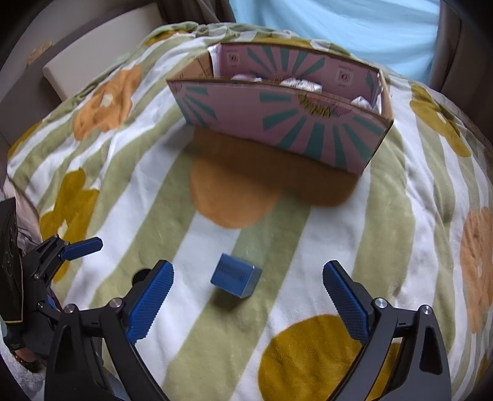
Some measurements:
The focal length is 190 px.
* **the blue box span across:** 46 mm
